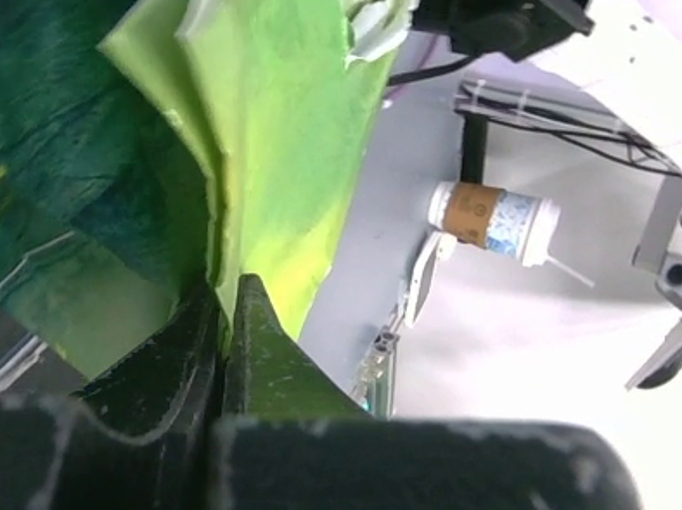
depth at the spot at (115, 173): 0.14 meters
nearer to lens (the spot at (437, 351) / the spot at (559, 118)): the spot at (559, 118)
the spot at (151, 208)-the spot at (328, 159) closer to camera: the spot at (151, 208)
